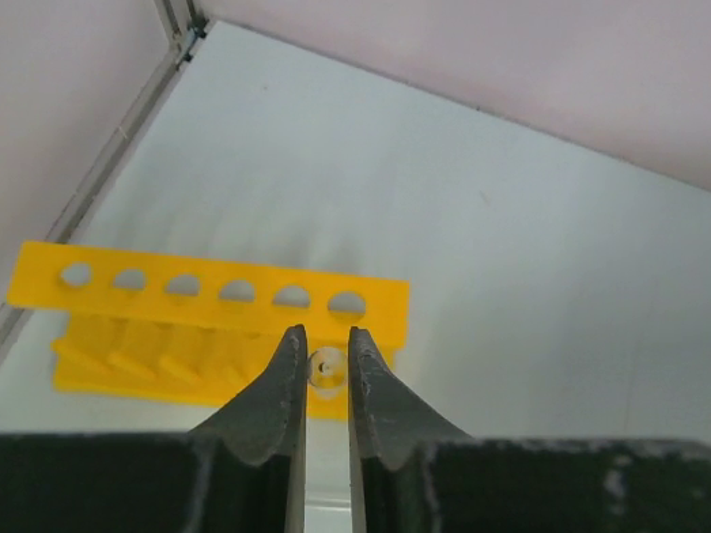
3D distance between the spot at (510, 180) and the spot at (466, 350):
14.9 cm
lens-to-spot at (150, 246) distance:
40.2 cm
viewer distance to the spot at (249, 280):
30.4 cm
spatial distance the spot at (188, 167) to the spot at (150, 246):
7.3 cm
